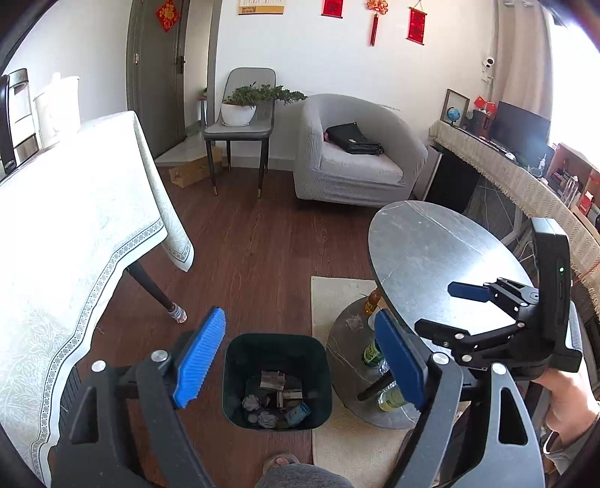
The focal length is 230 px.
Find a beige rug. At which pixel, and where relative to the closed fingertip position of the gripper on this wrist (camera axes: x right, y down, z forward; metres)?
(338, 297), offset (0.167, 0.165, 0.801)

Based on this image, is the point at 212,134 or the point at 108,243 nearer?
the point at 108,243

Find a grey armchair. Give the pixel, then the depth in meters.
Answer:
(356, 158), 1.174 meters

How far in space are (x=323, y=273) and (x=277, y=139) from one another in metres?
1.127

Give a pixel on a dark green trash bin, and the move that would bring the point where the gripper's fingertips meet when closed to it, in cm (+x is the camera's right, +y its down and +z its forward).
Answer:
(276, 351), offset (-5.4, 23.2, 42.5)

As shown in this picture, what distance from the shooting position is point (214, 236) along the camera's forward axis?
3.712 ft

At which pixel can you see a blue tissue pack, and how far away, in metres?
(298, 412), 0.520 metres

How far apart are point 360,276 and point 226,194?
986 millimetres

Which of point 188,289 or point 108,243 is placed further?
point 188,289

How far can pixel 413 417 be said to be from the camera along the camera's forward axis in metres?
0.457

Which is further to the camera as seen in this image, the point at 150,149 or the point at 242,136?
the point at 150,149

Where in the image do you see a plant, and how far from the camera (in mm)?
[249, 95], 1046 mm

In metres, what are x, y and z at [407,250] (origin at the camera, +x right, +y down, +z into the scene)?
(0.198, 0.003, 0.383)

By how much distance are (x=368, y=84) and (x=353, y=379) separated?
1743mm

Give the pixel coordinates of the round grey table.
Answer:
(431,255)

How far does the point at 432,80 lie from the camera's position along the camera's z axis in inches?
46.29

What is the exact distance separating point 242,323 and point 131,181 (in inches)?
24.44

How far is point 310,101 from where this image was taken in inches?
46.24

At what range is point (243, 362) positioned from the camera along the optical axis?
1.809 feet

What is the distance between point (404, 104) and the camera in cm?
136.1

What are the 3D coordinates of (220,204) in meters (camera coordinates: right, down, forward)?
(-0.476, -0.273, 1.350)

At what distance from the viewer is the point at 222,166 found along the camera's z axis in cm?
172.6

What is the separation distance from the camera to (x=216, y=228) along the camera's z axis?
3.861 feet
